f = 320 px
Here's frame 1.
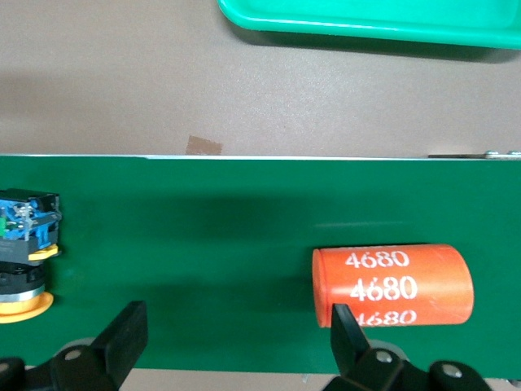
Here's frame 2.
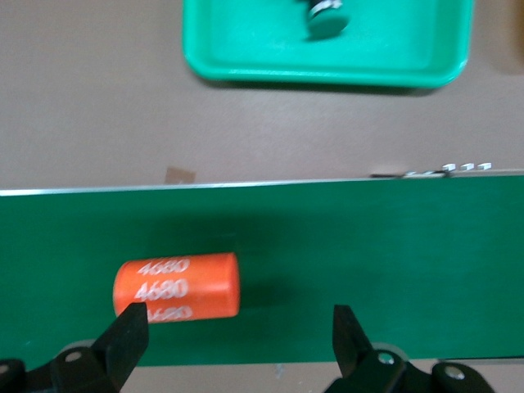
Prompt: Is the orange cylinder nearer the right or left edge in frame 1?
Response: Right.

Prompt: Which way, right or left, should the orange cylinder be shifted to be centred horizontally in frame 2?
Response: Right.

